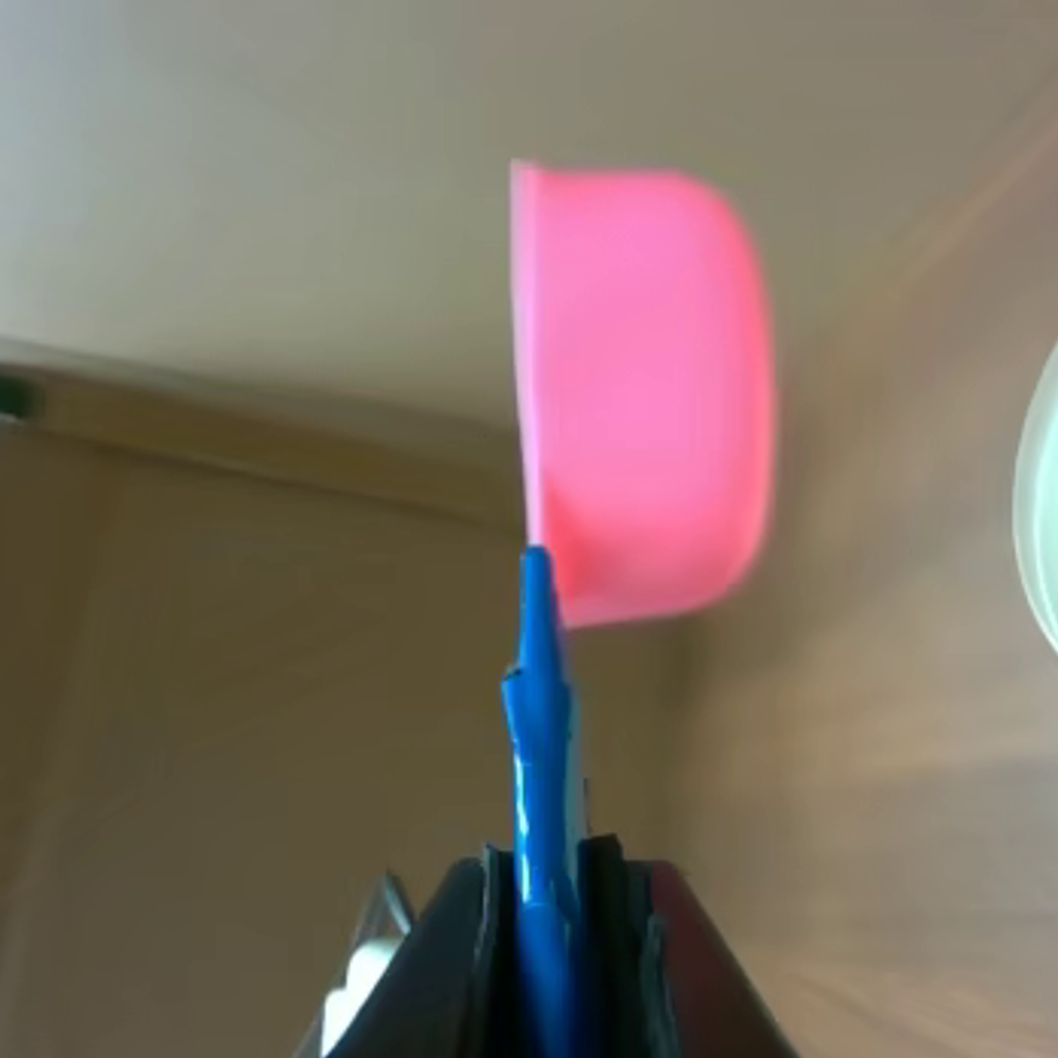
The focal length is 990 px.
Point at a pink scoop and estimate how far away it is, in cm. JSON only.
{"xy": [636, 287], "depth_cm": 13.4}
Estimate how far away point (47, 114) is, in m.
0.678
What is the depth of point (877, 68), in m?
0.574
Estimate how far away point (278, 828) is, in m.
0.950
